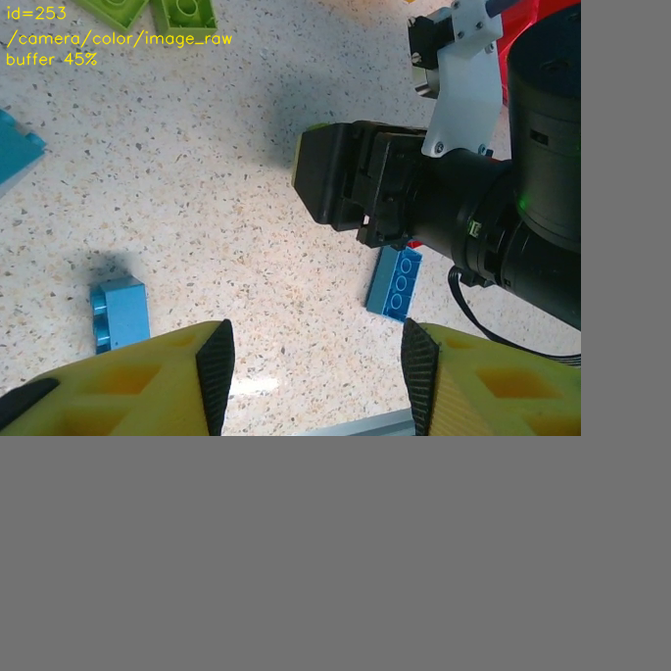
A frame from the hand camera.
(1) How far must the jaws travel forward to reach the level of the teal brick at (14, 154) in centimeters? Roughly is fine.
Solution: Looks like 10 centimetres.
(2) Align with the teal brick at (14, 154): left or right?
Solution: Left for the teal brick at (14, 154).
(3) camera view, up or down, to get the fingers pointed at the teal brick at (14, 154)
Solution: Should be up.
